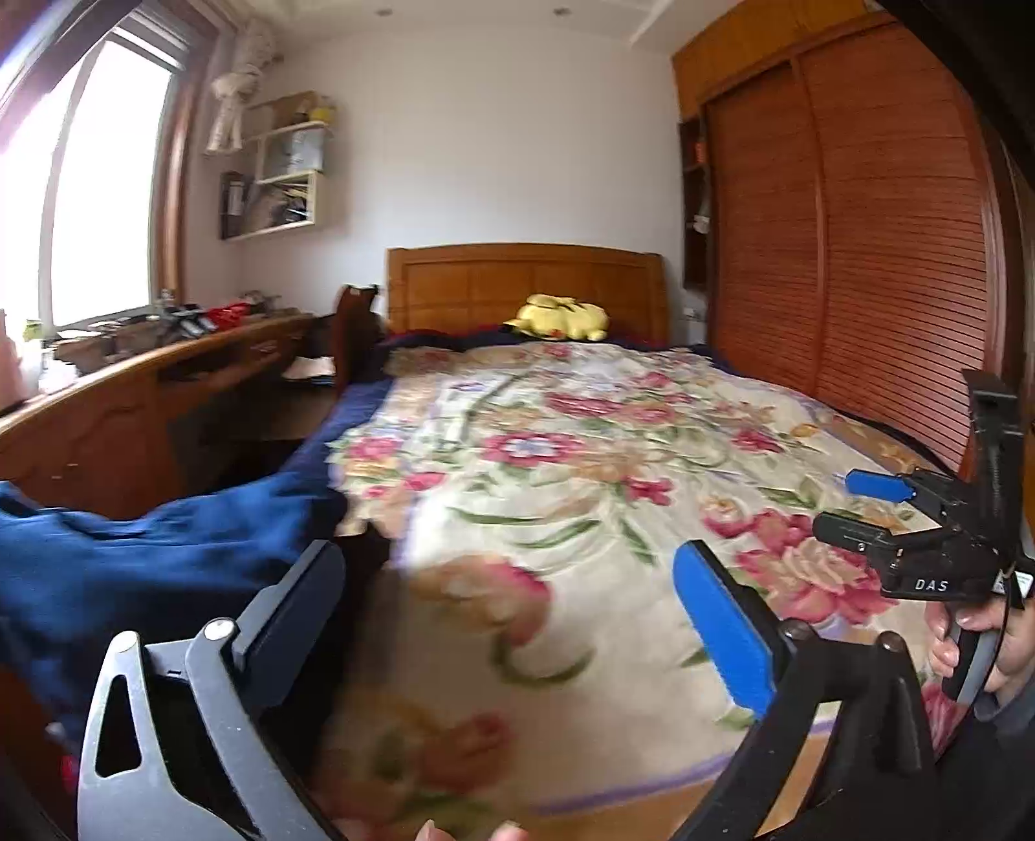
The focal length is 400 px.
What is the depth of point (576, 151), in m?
1.699
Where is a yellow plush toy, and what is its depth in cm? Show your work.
Location: (561, 317)
Opposite edges: (517, 313), (609, 324)
Apparent span = √((609 - 517)² + (324 - 313)²) = 93 px
True span ≈ 41.4 cm
Depth = focal length × true span / apparent span = 400 × 41.4 / 93 = 178.1 cm
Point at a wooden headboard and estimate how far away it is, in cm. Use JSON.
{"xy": [524, 284], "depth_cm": 183.7}
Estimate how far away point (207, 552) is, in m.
0.198
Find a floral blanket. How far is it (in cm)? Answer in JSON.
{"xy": [582, 466], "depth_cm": 70.1}
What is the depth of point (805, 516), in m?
0.502
